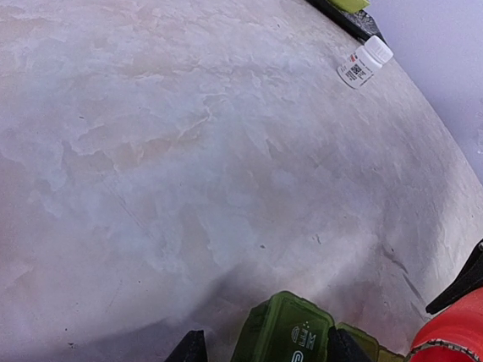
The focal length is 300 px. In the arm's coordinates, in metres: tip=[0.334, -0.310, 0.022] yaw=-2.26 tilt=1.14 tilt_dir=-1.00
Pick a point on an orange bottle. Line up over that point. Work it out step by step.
Orange bottle: pixel (466, 353)
Spot straight below the gripper: (267, 343)
Offset right in the image ≈ 0.056 m
Offset up in the image ≈ -0.015 m
Image right, in the arm's axes = (cos(yaw), sin(yaw)) = (cos(-2.26), sin(-2.26)) = (-0.636, -0.772)
Image up, in the arm's axes = (-sin(yaw), cos(yaw)) = (0.772, -0.636)
Move = offset right × image right + offset up × image up = 0.056 × (-0.636, -0.772) + (-0.015) × (0.772, -0.636) = (-0.047, -0.034) m
Goal = tip + move = (0.334, -0.310) + (-0.047, -0.034) = (0.287, -0.344) m
Length of the move = √((-0.047)² + (-0.034)²) = 0.058 m
Lined up to begin with (within 0.02 m)? 0.058 ≥ 0.02, so no
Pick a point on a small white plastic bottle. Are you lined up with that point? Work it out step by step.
Small white plastic bottle: pixel (374, 55)
Spot straight below the gripper: (267, 343)
Offset right in the image ≈ 0.116 m
Offset up in the image ≈ 0.255 m
Image right, in the arm's axes = (cos(yaw), sin(yaw)) = (cos(-2.26), sin(-2.26)) = (-0.636, -0.772)
Image up, in the arm's axes = (-sin(yaw), cos(yaw)) = (0.772, -0.636)
Move = offset right × image right + offset up × image up = 0.116 × (-0.636, -0.772) + 0.255 × (0.772, -0.636) = (0.123, -0.252) m
Goal = tip + move = (0.334, -0.310) + (0.123, -0.252) = (0.457, -0.562) m
Length of the move = √(0.123² + (-0.252)²) = 0.280 m
Lined up (within 0.02 m)? 0.280 ≥ 0.02, so no
